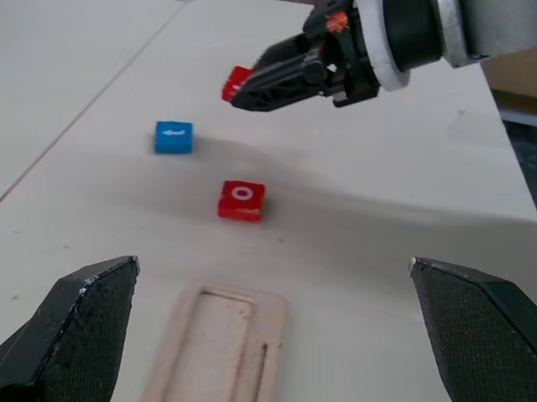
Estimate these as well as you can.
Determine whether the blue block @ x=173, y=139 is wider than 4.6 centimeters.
no

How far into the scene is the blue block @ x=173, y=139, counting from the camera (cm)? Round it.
31 centimeters or so.

